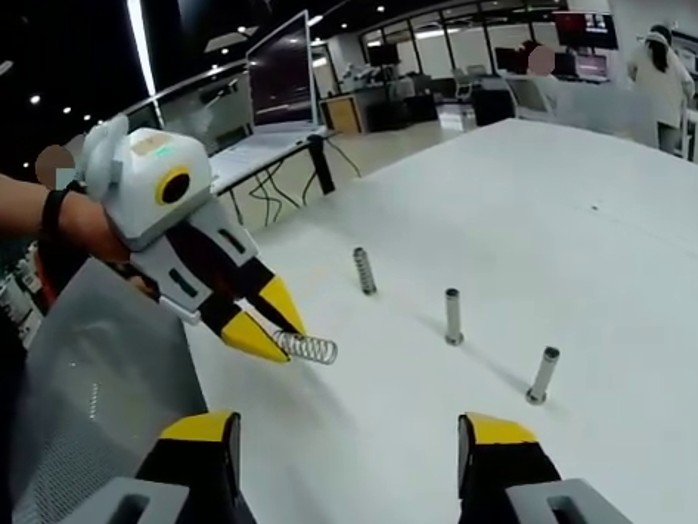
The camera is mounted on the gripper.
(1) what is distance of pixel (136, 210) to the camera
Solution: 15.2 centimetres
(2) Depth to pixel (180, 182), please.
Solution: 16.7 centimetres
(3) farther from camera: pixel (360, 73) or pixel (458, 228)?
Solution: pixel (360, 73)
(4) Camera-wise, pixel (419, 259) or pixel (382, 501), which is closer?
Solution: pixel (382, 501)
